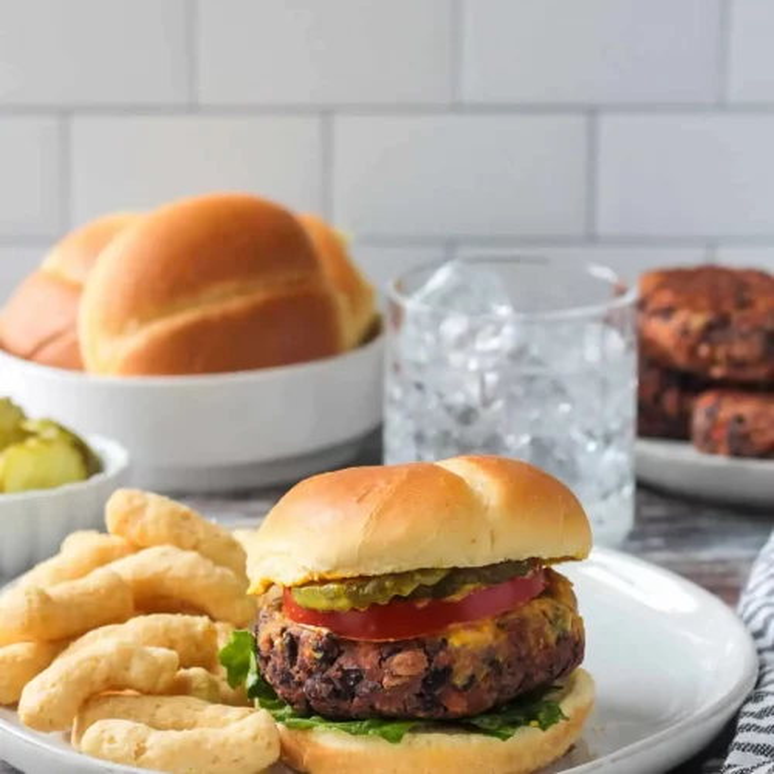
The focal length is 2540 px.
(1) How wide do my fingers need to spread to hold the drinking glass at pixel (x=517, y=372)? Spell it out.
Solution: Nine centimetres.
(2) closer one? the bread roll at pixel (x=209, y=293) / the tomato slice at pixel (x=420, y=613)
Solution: The tomato slice.
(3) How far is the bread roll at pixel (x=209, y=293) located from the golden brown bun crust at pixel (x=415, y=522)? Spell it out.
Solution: Thirty-five centimetres.
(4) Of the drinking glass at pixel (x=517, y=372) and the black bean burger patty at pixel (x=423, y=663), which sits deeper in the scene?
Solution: The drinking glass.
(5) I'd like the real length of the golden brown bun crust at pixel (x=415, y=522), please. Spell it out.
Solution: Nine centimetres.
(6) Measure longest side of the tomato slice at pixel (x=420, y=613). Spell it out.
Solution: Seven centimetres.
